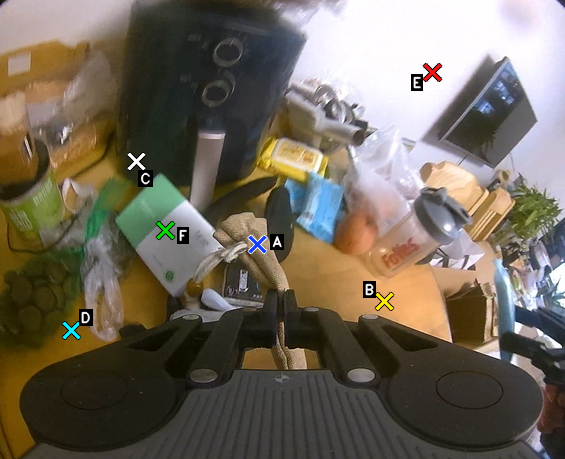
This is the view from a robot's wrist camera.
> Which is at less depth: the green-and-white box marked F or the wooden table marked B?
the green-and-white box
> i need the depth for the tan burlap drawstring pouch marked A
around 6.3 inches
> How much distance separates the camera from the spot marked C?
around 13.4 inches
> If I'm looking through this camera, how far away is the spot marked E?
around 30.7 inches
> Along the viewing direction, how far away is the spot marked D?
around 9.1 inches
